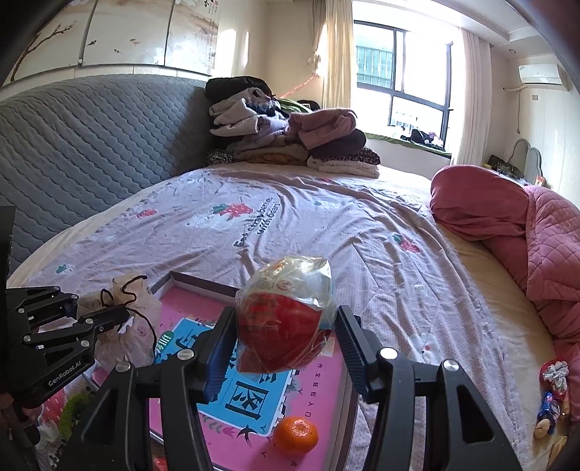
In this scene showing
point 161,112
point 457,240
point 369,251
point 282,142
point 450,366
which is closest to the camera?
point 450,366

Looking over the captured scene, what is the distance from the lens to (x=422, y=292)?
1.125ft

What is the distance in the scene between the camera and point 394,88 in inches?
89.47

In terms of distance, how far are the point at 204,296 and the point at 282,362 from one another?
259mm

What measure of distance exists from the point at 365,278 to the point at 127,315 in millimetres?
358

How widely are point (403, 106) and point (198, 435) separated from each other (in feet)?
11.909

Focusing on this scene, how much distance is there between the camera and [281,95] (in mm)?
2131

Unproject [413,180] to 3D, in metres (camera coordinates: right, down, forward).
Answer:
(0.745, -0.436, 1.127)

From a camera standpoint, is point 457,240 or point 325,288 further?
point 457,240

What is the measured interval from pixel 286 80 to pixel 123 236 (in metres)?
2.595

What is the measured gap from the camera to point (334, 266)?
15.97 inches

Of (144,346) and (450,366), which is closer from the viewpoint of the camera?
(450,366)

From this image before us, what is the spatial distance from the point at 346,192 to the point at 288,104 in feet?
4.157

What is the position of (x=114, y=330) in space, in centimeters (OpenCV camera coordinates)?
(-14.5, 6.4, 13.6)

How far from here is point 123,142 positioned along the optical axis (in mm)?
638

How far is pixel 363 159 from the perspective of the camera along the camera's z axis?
41.17 inches

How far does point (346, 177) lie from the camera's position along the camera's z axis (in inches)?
38.80

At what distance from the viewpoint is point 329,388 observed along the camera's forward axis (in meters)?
0.209

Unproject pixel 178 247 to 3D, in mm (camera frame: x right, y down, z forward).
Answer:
(-227, -13, 425)

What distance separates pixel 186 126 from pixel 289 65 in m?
1.895

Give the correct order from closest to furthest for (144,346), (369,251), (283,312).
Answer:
(283,312) < (144,346) < (369,251)

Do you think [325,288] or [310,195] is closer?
[325,288]

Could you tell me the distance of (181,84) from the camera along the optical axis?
88.9 centimetres
